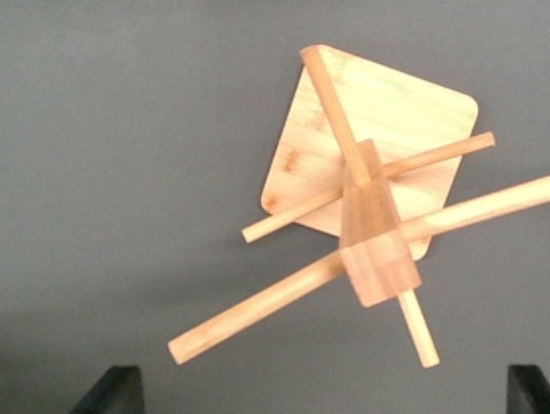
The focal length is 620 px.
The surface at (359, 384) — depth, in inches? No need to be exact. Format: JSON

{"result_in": 24}

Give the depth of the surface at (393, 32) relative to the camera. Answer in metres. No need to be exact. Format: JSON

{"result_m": 0.54}

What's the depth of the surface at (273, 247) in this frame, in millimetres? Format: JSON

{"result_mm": 593}

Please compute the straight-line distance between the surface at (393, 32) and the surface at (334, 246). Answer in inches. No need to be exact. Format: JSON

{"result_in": 8}

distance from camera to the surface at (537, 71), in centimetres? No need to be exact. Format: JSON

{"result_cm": 53}

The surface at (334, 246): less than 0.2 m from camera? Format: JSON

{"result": false}

